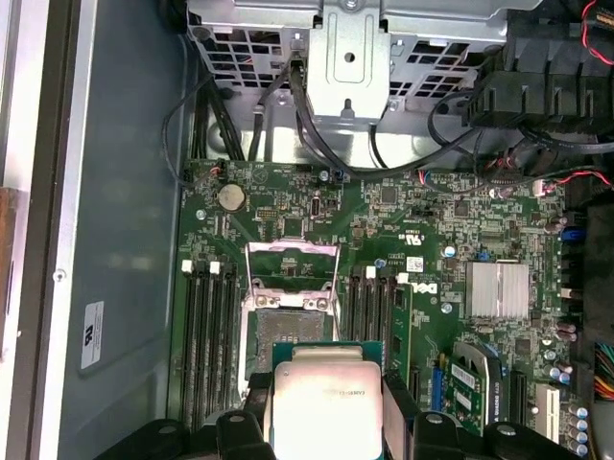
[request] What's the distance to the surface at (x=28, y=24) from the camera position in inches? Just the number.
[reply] 12.8
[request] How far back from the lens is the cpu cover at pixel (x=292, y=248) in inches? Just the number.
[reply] 11.7
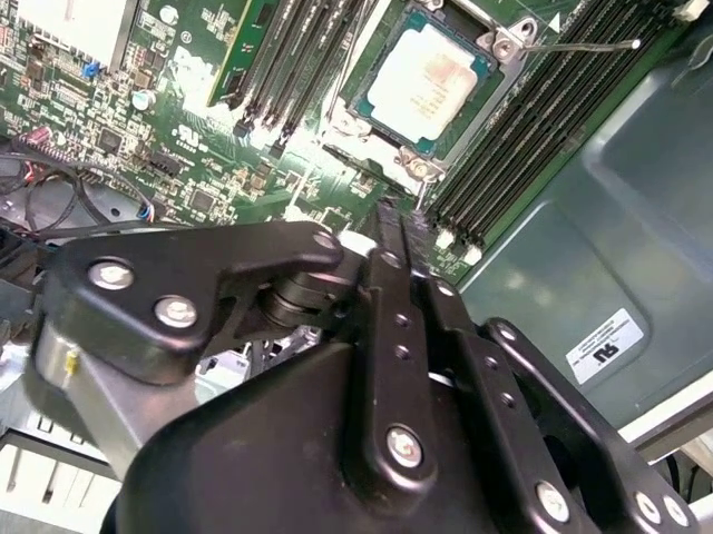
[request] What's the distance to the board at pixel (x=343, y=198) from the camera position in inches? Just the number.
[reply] 10.1
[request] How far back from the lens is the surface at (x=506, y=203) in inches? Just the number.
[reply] 9.8
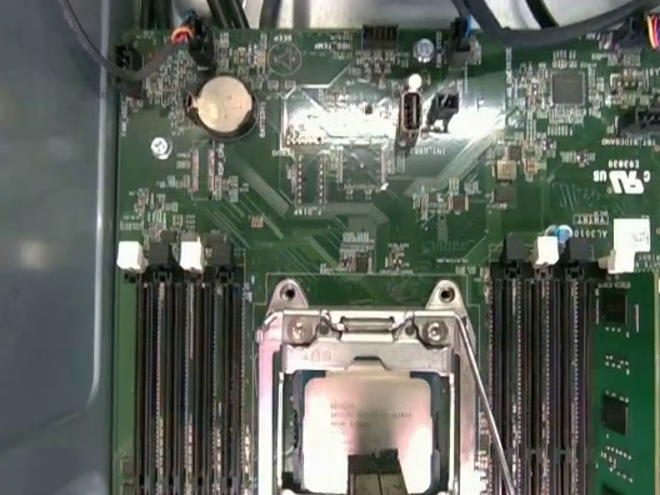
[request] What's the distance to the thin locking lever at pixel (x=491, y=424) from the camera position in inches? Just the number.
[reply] 6.6
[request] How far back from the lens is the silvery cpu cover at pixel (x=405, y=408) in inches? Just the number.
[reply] 6.4
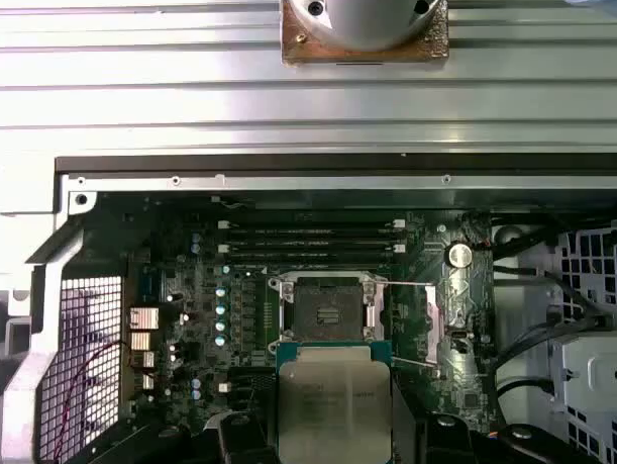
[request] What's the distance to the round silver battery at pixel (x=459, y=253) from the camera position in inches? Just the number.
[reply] 13.5
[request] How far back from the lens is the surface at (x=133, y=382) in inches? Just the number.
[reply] 12.8
